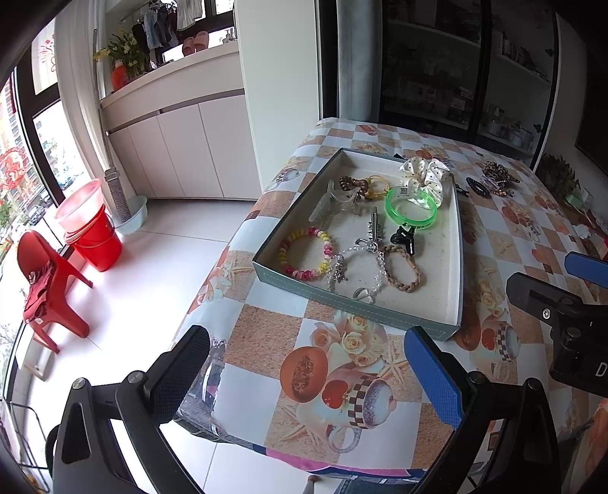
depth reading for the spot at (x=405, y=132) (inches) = 22.8
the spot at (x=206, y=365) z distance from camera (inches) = 7.6
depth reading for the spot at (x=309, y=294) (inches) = 8.8
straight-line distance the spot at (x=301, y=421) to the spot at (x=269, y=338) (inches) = 3.3
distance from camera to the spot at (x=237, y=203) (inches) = 50.2
